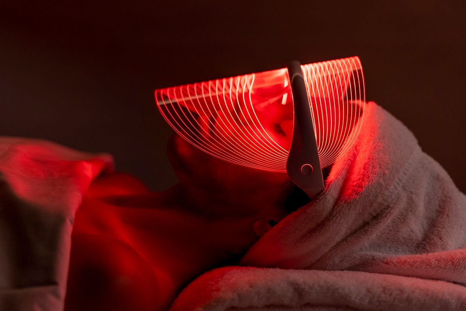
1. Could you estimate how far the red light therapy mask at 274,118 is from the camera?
About 719 mm
